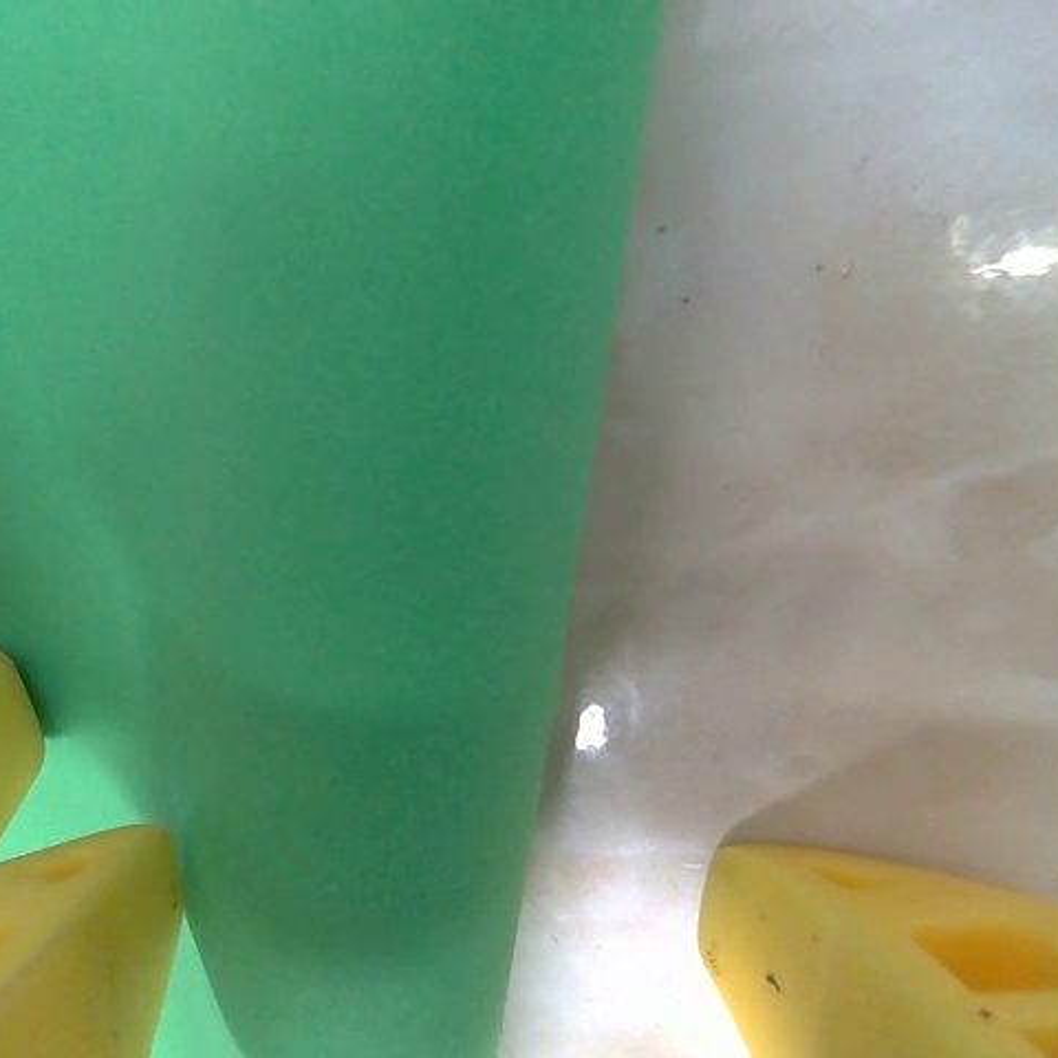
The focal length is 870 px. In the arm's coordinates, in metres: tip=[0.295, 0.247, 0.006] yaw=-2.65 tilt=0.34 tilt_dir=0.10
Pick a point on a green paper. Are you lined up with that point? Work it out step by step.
Green paper: at (243, 281)
Going straight down, the gripper lands at: (458, 865)
Offset right in the picture ≈ -0.018 m
Offset up in the picture ≈ 0.060 m
Picture right, in the arm's axes = (cos(yaw), sin(yaw)) = (cos(-2.65), sin(-2.65)) = (-0.882, -0.472)
Picture up, in the arm's axes = (-sin(yaw), cos(yaw)) = (0.472, -0.882)
Move = offset right · picture right + offset up · picture up = -0.018 · (-0.882, -0.472) + 0.060 · (0.472, -0.882) = (0.044, -0.044) m
Target = tip + move = (0.295, 0.247) + (0.044, -0.044) = (0.339, 0.203) m
Length of the move = √(0.044² + (-0.044)²) = 0.062 m
Lined up (within 0.02 m)? 0.062 ≥ 0.02, so no
